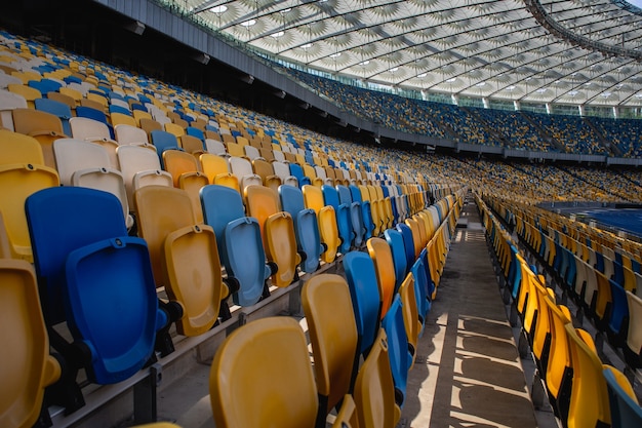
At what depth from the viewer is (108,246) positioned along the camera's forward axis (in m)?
1.60

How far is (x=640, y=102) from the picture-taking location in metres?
48.2

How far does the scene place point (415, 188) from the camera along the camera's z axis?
11062 mm

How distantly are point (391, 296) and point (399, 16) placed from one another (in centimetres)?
2558

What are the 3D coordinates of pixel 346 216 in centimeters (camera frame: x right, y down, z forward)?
(24, 2, 429)

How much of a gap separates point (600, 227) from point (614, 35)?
23.1m

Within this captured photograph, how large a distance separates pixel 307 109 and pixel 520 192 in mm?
17290

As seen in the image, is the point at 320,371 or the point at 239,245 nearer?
the point at 320,371

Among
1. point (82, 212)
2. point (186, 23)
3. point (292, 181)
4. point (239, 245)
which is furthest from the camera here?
point (186, 23)

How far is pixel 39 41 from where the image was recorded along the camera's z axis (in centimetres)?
1448

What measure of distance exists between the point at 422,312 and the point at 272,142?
25.7 feet

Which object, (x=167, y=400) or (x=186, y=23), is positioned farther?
(x=186, y=23)

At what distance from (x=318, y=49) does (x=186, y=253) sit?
106ft

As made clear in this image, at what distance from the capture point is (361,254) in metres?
2.17

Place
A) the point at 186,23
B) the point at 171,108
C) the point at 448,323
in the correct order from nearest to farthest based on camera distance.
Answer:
the point at 448,323, the point at 171,108, the point at 186,23

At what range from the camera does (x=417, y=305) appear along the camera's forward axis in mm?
2604

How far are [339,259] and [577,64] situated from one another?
39647 mm

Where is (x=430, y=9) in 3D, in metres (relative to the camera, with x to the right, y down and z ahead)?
(5.85, -10.92, 23.80)

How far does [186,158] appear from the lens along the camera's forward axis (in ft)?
12.9

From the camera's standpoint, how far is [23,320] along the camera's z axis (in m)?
1.23

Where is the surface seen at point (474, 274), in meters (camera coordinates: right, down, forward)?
(1.84, 0.73, 5.34)

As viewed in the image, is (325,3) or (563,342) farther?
(325,3)

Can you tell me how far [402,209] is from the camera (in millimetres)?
7102
